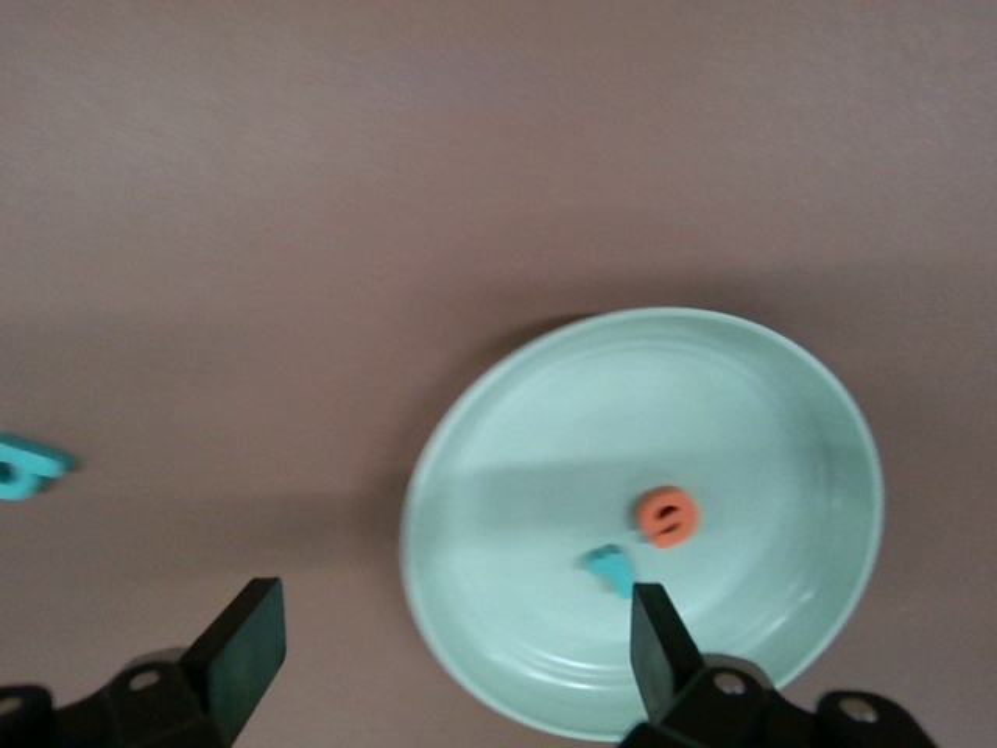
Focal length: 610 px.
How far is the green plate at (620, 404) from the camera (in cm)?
24.5
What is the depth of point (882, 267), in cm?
24.9
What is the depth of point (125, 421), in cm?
24.9
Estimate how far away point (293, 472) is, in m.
0.258
